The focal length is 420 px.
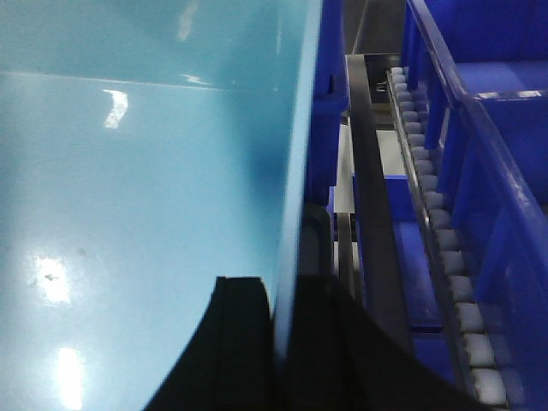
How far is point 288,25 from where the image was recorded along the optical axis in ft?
0.675

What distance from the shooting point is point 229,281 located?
0.348 ft

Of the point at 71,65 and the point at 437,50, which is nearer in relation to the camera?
the point at 71,65

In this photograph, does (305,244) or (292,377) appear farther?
(305,244)

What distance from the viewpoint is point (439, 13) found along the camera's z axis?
782 mm

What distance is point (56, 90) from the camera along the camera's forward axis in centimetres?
23.0

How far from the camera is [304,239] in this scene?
1.620 feet

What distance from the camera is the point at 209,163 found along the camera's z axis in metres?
0.223

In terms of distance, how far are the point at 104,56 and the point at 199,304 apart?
141 mm

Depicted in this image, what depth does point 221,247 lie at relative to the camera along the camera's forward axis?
203 millimetres

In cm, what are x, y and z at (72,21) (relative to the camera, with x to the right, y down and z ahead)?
(-10.3, -8.7, 21.7)

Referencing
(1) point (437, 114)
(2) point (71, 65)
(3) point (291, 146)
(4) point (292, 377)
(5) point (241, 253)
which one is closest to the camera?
(4) point (292, 377)

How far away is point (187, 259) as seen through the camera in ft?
0.657

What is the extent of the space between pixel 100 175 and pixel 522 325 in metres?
0.332

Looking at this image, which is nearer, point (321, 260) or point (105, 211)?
point (105, 211)

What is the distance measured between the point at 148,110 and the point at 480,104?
13.58 inches

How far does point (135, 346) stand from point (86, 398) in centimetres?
2.5

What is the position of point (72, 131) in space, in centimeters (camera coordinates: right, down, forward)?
(-10.4, -3.1, 21.9)

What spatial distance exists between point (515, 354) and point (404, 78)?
0.622 metres

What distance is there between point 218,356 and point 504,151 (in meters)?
0.364

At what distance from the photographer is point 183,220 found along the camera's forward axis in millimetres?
209

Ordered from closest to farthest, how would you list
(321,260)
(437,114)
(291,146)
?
(291,146)
(321,260)
(437,114)

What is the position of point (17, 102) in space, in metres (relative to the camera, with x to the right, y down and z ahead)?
(-0.136, -0.048, 0.225)
